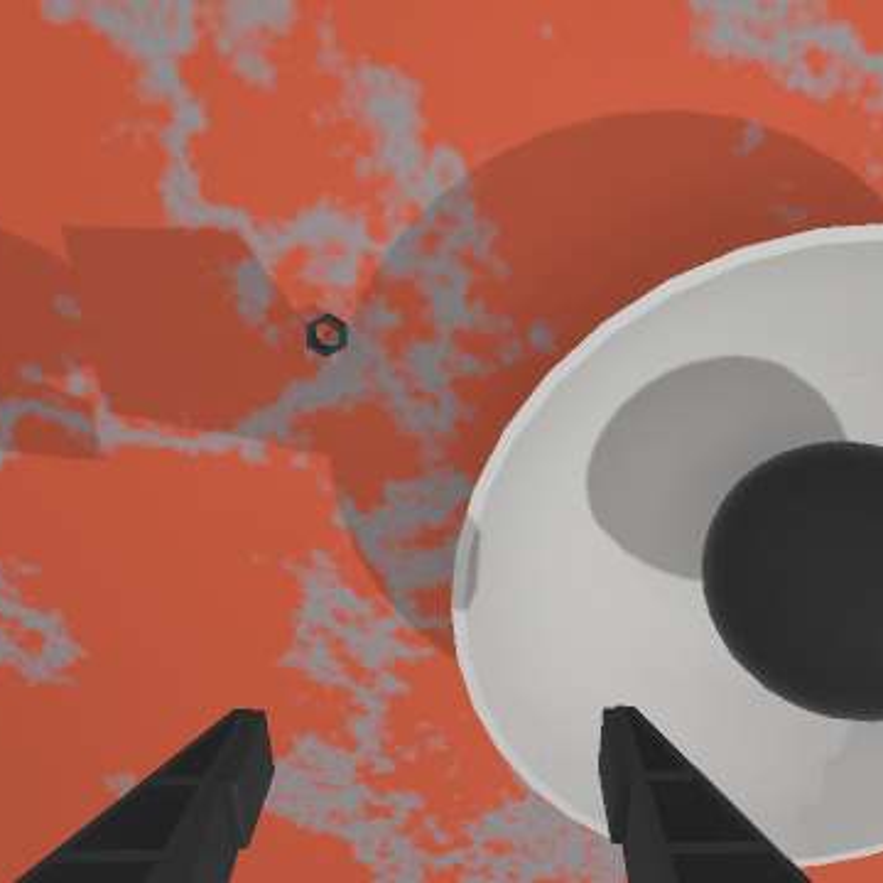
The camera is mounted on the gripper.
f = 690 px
[INFO] the bowl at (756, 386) distance along gripper axis: 3.1 inches
[INFO] Vertical end effector aim correction toward the nut (wrist cam): up
[INFO] distance from fingertips to the ball: 3.5 inches
[INFO] in-plane offset from the tool axis to the bowl: 3.3 inches to the right; 1.7 inches up
[INFO] the nut along-axis offset from fingertips: 3.2 inches
[INFO] the point at (3, 759) distance from fingertips: 7.6 inches
[INFO] the point at (202, 1) distance along gripper axis: 3.5 inches
[INFO] offset from gripper axis to the point at (202, 1): 2.1 inches to the left; 5.2 inches up
